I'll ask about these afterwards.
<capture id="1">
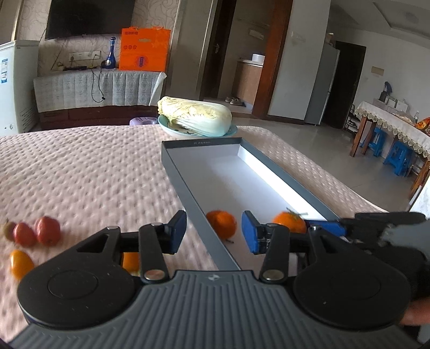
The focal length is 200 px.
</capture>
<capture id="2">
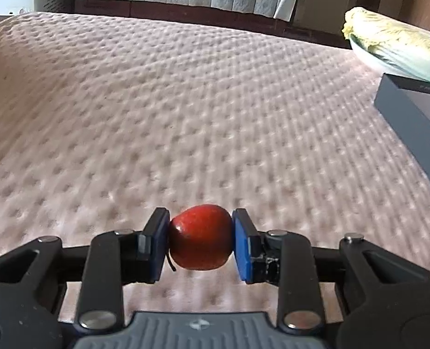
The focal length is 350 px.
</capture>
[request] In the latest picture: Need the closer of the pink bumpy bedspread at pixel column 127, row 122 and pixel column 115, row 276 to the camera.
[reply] Pixel column 115, row 276.
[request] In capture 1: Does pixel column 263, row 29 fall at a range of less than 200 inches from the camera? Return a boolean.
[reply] True
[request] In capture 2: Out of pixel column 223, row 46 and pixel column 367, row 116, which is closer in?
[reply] Pixel column 367, row 116.
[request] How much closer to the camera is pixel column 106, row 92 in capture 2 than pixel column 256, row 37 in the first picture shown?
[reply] 110.3 inches.
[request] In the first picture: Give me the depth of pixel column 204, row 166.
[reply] About 14.8 inches.
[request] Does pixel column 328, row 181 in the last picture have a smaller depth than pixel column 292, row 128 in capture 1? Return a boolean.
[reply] True
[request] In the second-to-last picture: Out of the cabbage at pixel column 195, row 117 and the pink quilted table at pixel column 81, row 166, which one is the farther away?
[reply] The cabbage.
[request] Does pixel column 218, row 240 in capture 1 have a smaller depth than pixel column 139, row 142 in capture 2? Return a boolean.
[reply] True
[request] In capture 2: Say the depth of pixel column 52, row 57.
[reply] About 14.1 inches.
